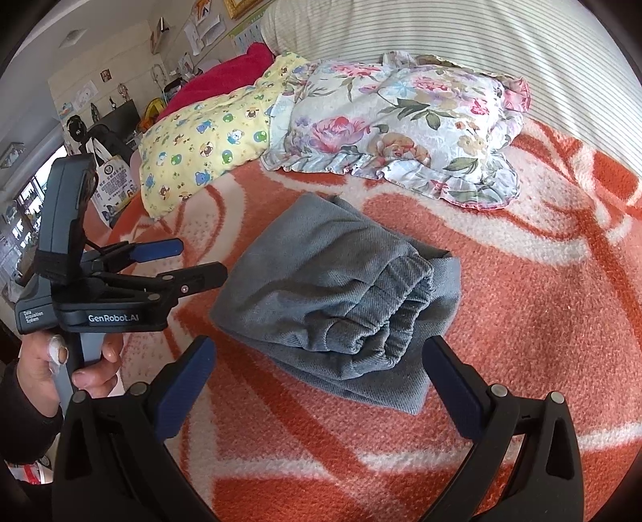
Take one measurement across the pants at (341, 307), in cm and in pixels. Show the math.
Real size ~ 14.5 cm
Opposite edges: (304, 382), (382, 225)
Size in pixels = sqrt((382 - 304)**2 + (382 - 225)**2) = 175 px
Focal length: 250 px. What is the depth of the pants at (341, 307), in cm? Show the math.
Distance = focal length * real size / size in pixels = 250 * 14.5 / 175 = 20.7 cm
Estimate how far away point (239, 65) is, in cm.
52.9
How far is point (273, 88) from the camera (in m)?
0.45
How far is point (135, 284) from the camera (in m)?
0.12
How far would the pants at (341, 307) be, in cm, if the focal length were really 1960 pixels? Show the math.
Distance = focal length * real size / size in pixels = 1960 * 14.5 / 175 = 162.4 cm
